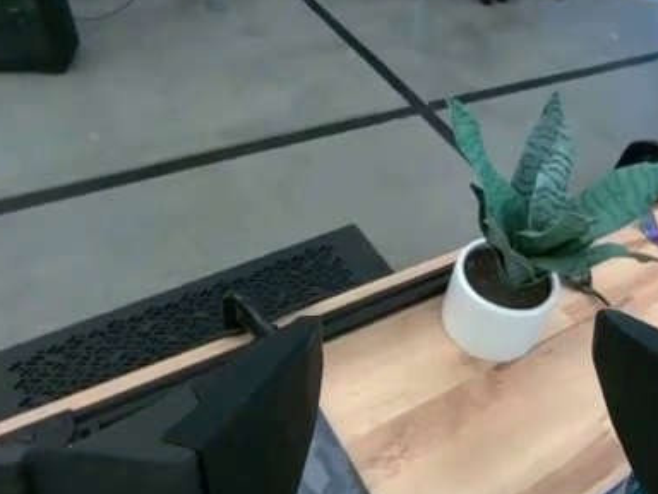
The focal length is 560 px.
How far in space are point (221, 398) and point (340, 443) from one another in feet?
1.316

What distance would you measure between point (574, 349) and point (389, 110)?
2009 mm

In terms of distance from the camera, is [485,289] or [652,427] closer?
[652,427]

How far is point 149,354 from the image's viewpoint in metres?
0.835

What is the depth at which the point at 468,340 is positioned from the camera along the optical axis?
51.2 cm

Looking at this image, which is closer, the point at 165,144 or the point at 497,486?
the point at 497,486

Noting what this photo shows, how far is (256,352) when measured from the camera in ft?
0.288

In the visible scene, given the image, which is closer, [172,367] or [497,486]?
[497,486]

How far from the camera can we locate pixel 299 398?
0.297ft

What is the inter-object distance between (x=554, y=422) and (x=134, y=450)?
0.487m

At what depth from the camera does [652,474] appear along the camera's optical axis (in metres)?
0.080

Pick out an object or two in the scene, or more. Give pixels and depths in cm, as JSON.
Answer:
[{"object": "green plant", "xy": [513, 271], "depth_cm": 45.7}]

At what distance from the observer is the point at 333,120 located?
2316mm

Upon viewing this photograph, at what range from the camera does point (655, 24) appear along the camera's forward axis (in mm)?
3324

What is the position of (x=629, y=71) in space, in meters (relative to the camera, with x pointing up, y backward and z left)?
(0.979, -2.862, -1.670)

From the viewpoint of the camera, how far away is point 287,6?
307.1 centimetres

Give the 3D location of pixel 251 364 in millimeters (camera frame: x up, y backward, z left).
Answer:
(-17, -83, 11)

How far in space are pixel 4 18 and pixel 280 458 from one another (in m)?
2.685
